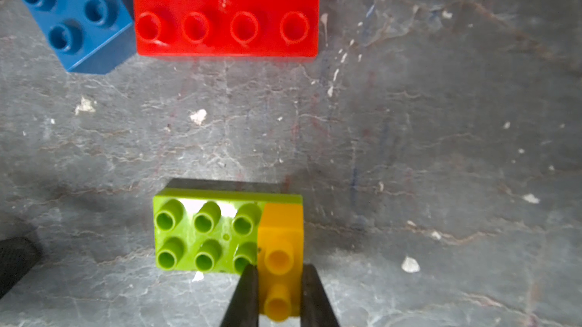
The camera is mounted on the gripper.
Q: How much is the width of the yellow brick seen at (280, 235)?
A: approx. 0.015 m
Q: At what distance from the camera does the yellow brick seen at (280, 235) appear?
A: approx. 0.085 m
